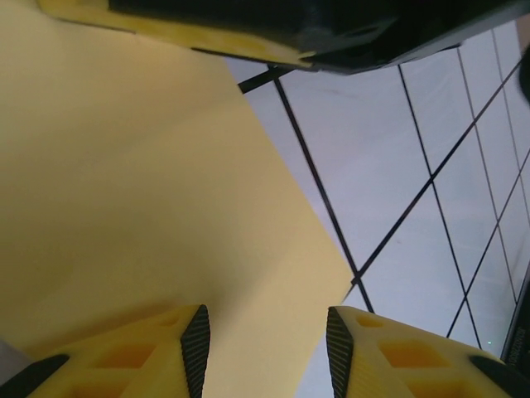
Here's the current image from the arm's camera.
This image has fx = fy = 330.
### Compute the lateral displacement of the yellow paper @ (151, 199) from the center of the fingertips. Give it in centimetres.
Left 3.4 centimetres.

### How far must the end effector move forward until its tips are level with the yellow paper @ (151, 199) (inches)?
0.6 inches.

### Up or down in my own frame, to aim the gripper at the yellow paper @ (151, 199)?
Up.

